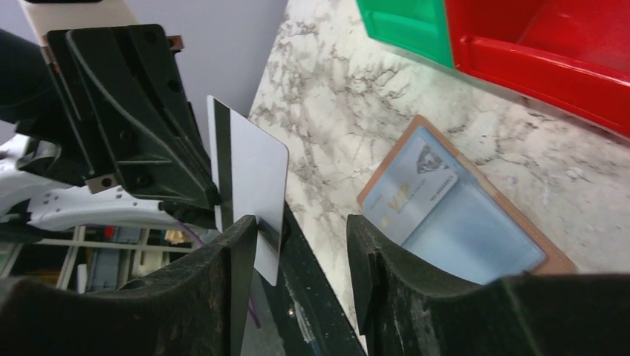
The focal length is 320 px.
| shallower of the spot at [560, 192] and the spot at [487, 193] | The spot at [560, 192] |
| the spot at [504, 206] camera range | 20.4cm |
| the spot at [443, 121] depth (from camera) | 25.6cm |
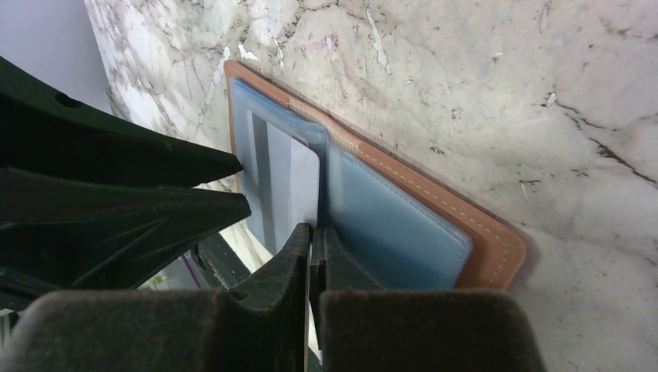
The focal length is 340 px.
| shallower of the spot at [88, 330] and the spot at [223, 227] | The spot at [88, 330] |
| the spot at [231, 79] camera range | 17.1cm |
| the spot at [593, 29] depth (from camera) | 6.1cm |
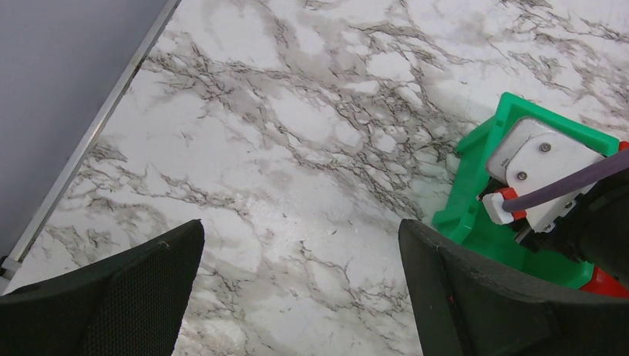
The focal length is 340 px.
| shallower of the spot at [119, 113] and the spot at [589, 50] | The spot at [119, 113] |
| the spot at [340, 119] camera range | 38.6cm |
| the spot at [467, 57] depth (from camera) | 41.7cm |
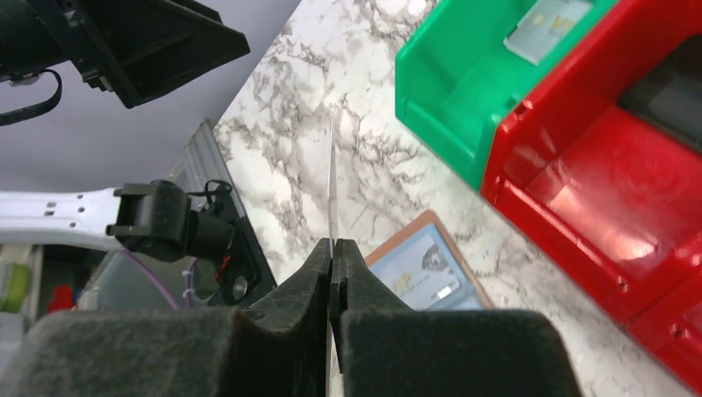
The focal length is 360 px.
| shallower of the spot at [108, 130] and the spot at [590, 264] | The spot at [590, 264] |
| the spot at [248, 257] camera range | 47.4cm |
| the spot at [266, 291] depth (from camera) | 44.3cm |
